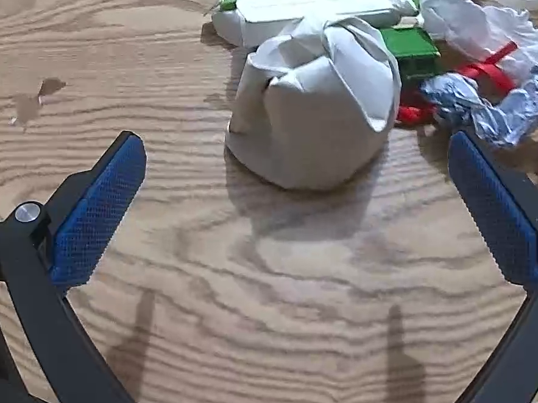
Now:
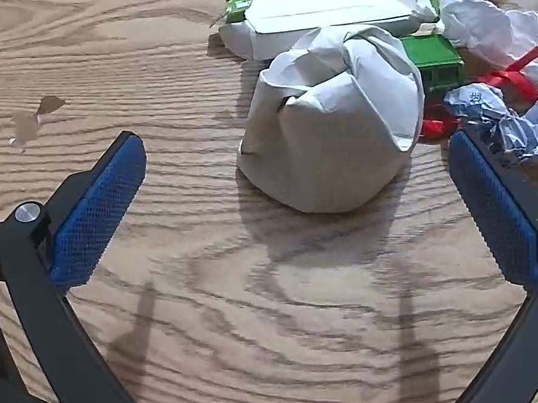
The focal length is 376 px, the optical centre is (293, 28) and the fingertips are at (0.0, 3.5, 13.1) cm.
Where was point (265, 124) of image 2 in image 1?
[251, 105]
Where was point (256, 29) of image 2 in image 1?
[246, 18]
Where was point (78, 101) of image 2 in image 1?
[77, 83]
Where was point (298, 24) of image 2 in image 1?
[285, 14]
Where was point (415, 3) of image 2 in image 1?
out of view
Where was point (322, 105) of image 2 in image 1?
[302, 85]
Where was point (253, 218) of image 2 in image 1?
[239, 193]
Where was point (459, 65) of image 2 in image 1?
[436, 56]
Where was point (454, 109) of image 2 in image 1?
[429, 97]
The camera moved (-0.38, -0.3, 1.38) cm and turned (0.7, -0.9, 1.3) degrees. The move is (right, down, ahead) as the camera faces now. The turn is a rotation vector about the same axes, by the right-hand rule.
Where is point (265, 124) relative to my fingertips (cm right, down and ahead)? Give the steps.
In image 1: (251, 105)
Lens distortion: too large to triangulate
Depth ≈ 13.7 cm
Right of the camera = (x - centre x) · depth / focal length = (265 - 293) · 13.7 / 376 = -1.0 cm
Down from the camera = (y - centre y) · depth / focal length = (124 - 28) · 13.7 / 376 = 3.5 cm
From the fingertips = (right, down, depth) - fingertips = (-1.0, 3.5, 13.7) - (0.0, 3.5, 13.1) = (-1.0, 0.0, 0.6) cm
Would closing now pinch that exact spot? maybe
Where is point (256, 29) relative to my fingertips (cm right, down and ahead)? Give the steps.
In image 1: (246, 18)
Lens distortion: small
Corrected for the turn = (246, 18) rotated by (-0.7, 0.9, -1.3) degrees = (252, 24)
Shift in y = 24 - 29 = -5 px, too small to triangulate
Depth ≈ 17.2 cm
Right of the camera = (x - centre x) · depth / focal length = (256 - 293) · 17.2 / 376 = -1.7 cm
Down from the camera = (y - centre y) · depth / focal length = (29 - 28) · 17.2 / 376 = 0.0 cm
From the fingertips = (right, down, depth) - fingertips = (-1.7, 0.0, 17.2) - (0.0, 3.5, 13.1) = (-1.7, -3.5, 4.1) cm
Would closing now pinch that exact spot? no
